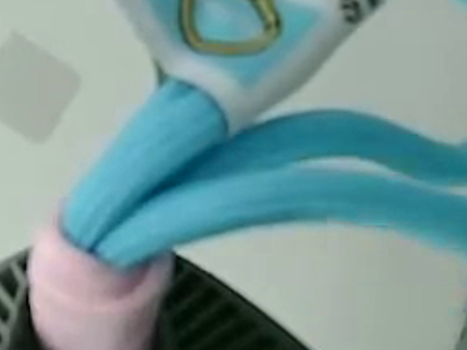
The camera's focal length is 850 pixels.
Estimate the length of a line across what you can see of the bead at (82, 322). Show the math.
True size ~ 1.7 cm
Opposite edges: (32, 308), (152, 342)
Size in the image = sqrt((152 - 32)**2 + (342 - 308)**2) = 125 px
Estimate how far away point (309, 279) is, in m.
0.605
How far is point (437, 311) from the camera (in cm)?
62.5
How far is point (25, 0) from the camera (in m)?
0.588
